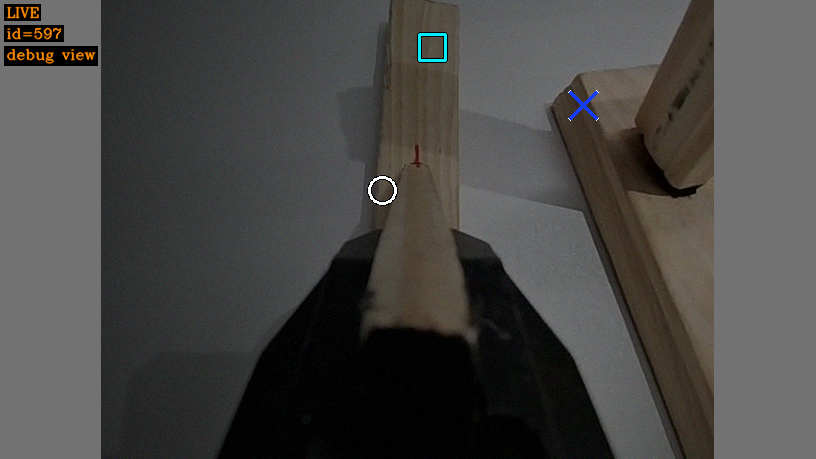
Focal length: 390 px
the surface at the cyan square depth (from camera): 15.1 cm.
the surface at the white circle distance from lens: 14.0 cm.
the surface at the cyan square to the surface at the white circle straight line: 6.0 cm.
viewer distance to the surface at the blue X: 17.1 cm.
